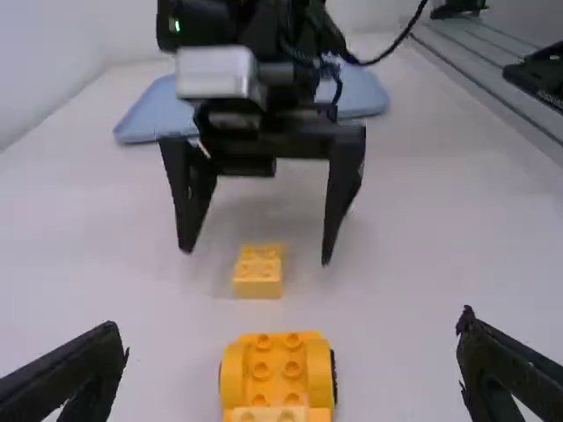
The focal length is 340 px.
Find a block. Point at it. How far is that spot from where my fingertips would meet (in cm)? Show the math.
Where the fingertips would meet: at (290, 338), depth: about 9.5 cm
Block: at (259, 268), depth: about 24.2 cm
Forward = object depth - fingertip depth = 24.2 - 9.5 = 14.7 cm
Right of the fingertips: about -2.2 cm
Down from the fingertips: about 0.4 cm
Straight-line distance = sqrt(forward^2 + right^2 + down^2) = sqrt(14.7^2 + (-2.2)^2 + 0.4^2) = 14.9 cm
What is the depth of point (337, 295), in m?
0.24
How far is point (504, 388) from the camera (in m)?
0.08
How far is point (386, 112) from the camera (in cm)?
46.0
